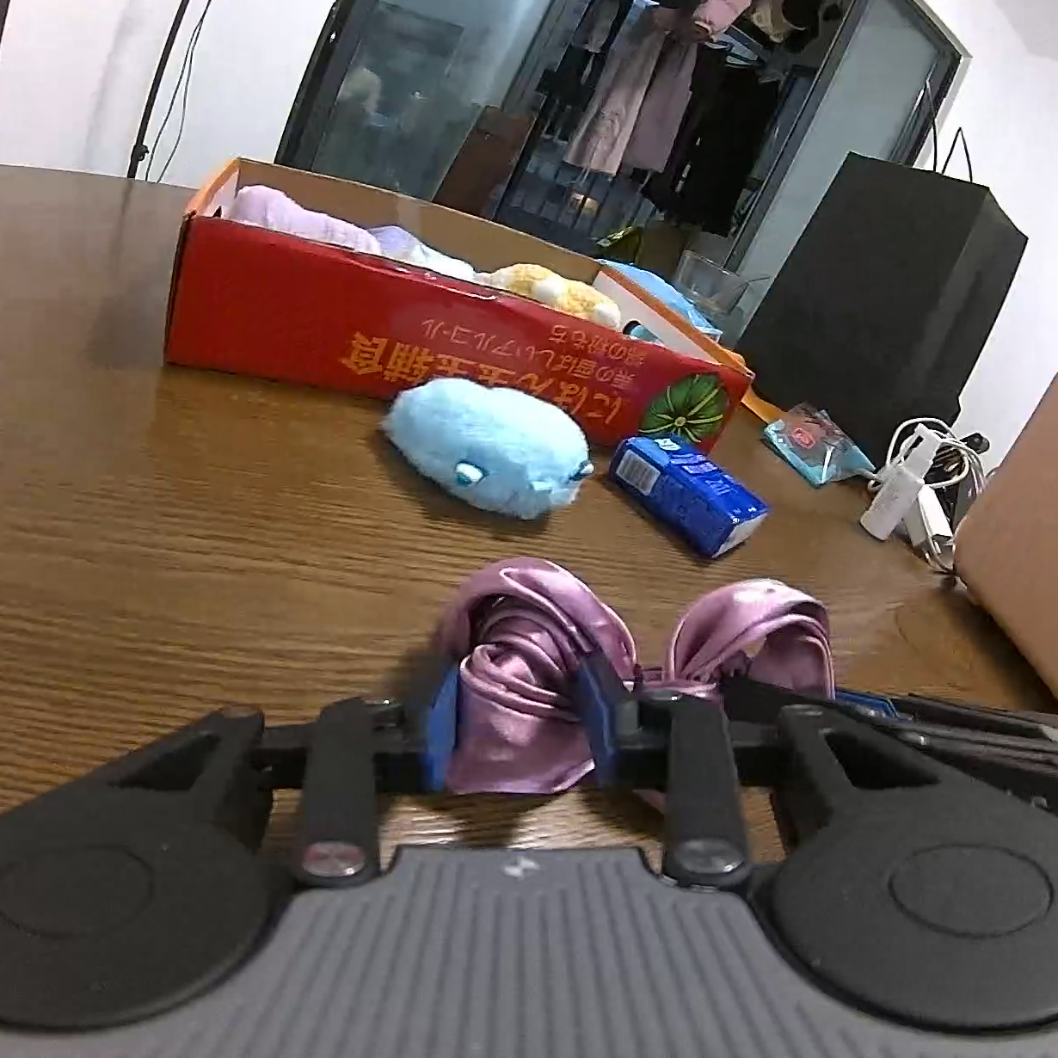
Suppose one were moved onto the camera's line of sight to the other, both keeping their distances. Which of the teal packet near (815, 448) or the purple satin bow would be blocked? the teal packet
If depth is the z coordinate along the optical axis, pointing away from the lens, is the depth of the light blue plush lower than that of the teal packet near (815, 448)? yes
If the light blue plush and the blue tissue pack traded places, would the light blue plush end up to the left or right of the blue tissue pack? right
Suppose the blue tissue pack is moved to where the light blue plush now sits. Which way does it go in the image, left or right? left
